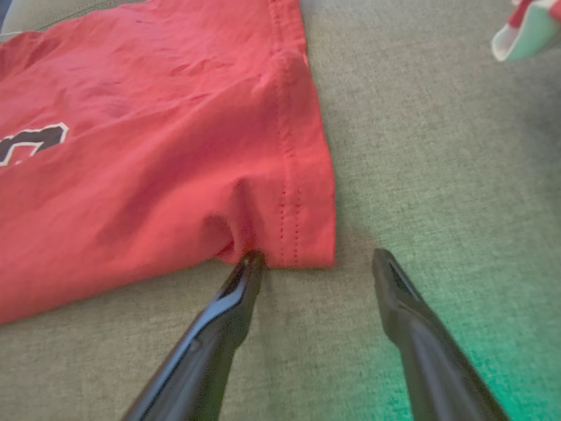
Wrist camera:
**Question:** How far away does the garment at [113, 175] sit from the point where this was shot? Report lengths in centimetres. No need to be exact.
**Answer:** 12 centimetres

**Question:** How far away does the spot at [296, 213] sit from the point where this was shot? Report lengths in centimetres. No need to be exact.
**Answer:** 11 centimetres

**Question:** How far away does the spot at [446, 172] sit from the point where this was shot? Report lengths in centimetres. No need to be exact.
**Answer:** 10 centimetres

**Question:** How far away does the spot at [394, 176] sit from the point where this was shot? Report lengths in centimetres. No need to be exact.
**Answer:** 11 centimetres

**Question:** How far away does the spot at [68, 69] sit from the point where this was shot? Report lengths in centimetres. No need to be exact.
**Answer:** 19 centimetres

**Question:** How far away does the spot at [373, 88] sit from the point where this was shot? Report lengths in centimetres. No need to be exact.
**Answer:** 13 centimetres

